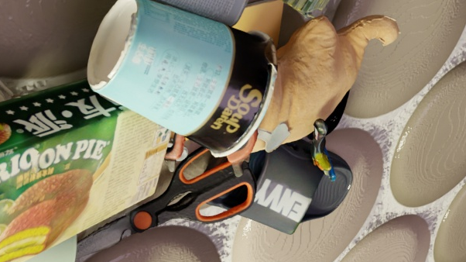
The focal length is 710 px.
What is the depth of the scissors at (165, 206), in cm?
74.1
